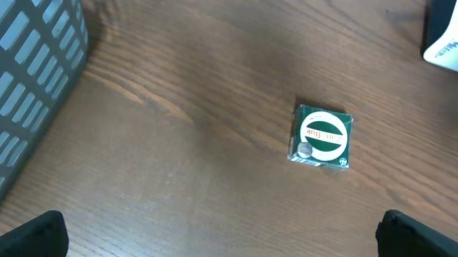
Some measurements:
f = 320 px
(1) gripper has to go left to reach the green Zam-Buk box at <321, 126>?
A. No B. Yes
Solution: A.
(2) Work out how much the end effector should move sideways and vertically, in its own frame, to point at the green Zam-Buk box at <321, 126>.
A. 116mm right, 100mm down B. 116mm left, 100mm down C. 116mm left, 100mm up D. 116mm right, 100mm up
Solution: A.
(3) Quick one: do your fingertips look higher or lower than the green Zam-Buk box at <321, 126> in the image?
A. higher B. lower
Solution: B.
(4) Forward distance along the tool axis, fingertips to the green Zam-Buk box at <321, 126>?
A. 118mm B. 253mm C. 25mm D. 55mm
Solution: B.
